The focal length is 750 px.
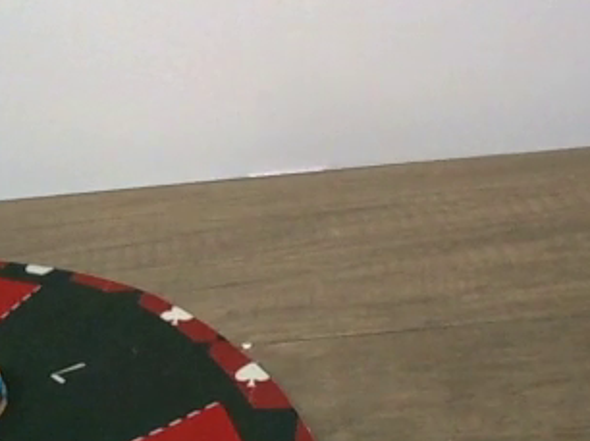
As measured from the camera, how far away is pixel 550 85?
1.573 ft

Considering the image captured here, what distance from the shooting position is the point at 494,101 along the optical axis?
48.5 centimetres

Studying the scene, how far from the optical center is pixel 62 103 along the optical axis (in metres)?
0.485

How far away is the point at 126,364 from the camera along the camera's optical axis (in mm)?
322

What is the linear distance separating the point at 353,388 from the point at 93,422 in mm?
102

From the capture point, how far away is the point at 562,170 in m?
0.440

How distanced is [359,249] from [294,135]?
135mm

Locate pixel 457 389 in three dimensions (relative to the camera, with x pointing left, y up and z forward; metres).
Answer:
(-0.064, -0.066, 0.288)

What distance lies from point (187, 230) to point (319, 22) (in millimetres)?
150

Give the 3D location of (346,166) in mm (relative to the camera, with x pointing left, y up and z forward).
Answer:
(-35, 36, 509)

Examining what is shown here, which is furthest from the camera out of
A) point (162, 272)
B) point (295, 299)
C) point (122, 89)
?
point (122, 89)

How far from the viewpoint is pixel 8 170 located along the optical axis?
508 mm

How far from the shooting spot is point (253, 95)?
484 mm

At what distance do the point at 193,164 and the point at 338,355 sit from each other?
0.231 metres

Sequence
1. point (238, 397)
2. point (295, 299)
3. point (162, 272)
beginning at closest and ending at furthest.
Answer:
1. point (238, 397)
2. point (295, 299)
3. point (162, 272)

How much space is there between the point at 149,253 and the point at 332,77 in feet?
0.536

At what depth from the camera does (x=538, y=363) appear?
295 mm

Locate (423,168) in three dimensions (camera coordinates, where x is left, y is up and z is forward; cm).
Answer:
(-8.0, 3.2, 46.3)

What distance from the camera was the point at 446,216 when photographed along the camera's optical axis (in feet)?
1.332

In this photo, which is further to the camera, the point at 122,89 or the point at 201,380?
the point at 122,89

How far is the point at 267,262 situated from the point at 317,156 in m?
0.139

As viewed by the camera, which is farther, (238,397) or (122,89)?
(122,89)

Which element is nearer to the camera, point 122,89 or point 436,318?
point 436,318
